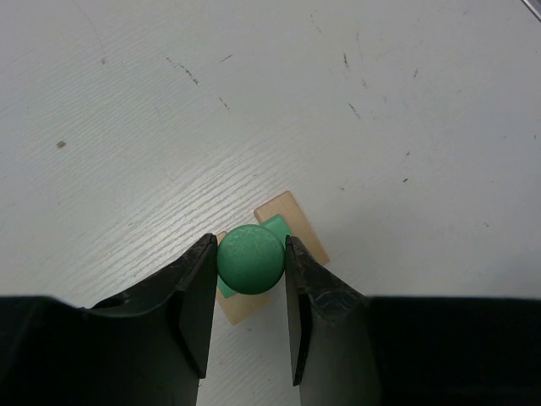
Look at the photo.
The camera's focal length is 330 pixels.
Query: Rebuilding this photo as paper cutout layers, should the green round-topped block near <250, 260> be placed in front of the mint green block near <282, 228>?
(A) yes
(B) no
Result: (A) yes
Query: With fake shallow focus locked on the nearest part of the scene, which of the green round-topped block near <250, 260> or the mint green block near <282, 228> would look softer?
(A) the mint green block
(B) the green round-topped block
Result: (A) the mint green block
